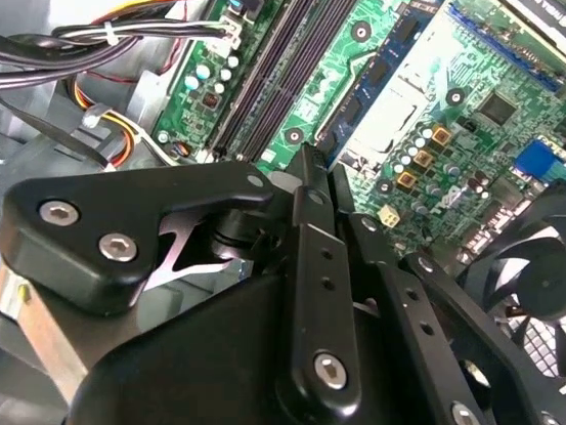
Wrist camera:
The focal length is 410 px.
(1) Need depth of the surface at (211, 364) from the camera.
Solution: approximately 0.065 m
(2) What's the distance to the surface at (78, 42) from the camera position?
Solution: approximately 0.180 m
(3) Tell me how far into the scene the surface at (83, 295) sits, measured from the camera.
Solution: approximately 0.069 m
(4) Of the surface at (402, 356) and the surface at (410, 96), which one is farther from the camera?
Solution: the surface at (410, 96)
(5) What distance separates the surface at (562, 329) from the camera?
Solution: approximately 0.198 m
